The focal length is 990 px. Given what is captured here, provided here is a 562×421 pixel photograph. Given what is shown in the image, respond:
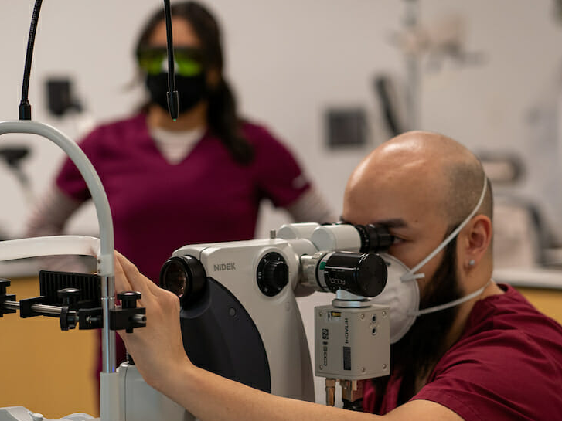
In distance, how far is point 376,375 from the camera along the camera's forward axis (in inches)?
42.0

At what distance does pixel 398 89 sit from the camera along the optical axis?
5.41m

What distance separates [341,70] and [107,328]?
4441 millimetres

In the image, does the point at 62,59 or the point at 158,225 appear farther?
the point at 62,59

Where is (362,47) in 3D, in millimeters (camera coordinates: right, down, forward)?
(435, -875, 5275)

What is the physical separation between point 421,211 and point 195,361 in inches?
15.6

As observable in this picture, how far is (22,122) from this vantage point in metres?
0.87

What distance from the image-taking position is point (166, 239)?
2.25 meters

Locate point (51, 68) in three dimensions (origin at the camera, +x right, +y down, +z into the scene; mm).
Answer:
(-950, -589, 4098)

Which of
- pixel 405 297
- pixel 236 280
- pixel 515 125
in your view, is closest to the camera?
pixel 236 280

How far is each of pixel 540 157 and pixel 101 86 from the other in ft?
9.82

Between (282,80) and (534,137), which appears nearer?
(282,80)

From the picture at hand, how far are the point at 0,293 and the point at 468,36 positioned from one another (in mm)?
5171

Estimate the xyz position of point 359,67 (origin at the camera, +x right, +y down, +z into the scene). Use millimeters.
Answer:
(418, -766, 5268)

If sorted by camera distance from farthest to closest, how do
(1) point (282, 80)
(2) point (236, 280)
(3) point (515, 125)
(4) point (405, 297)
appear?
1. (3) point (515, 125)
2. (1) point (282, 80)
3. (4) point (405, 297)
4. (2) point (236, 280)

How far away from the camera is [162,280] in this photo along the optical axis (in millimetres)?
1035

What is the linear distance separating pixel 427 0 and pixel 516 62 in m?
0.82

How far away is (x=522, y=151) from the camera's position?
6.05 meters

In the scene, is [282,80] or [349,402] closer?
[349,402]

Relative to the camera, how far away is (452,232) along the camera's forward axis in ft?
4.21

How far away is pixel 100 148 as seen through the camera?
237cm

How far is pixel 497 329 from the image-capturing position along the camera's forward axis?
4.03 feet

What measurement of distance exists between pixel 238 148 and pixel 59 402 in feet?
4.26
